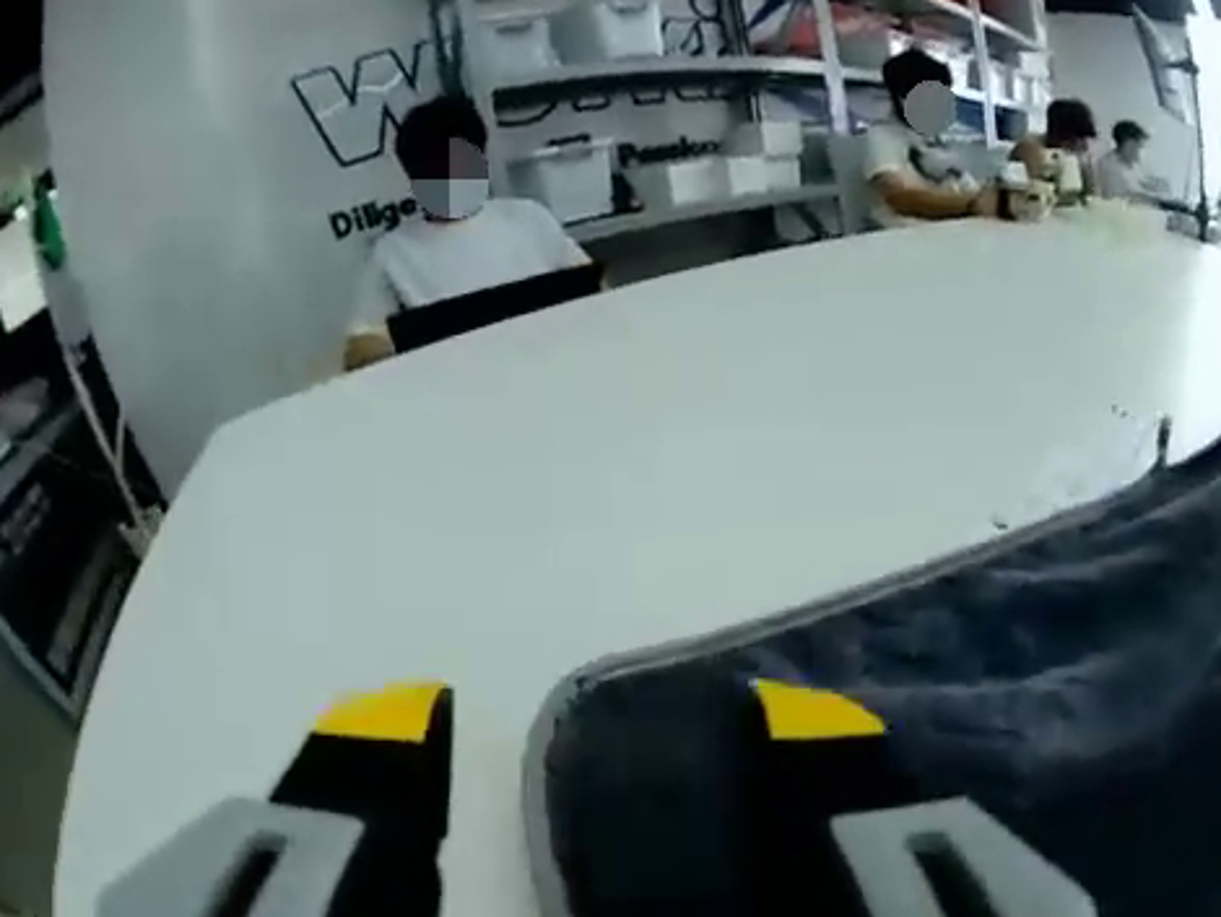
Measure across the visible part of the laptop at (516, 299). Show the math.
Actual size ≈ 32.1 cm
Edges: (391, 334), (602, 276)
Apparent size = √((602 − 391)² + (334 − 276)²) = 219 px
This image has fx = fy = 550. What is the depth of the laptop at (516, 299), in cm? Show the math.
Distance = focal length × actual size / apparent size = 550 × 32.1 / 219 = 80.6 cm
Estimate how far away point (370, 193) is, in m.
1.777
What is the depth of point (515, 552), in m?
0.281
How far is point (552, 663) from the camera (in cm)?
21.3
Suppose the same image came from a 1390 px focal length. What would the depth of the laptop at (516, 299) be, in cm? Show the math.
Distance = focal length × actual size / apparent size = 1390 × 32.1 / 219 = 203.7 cm
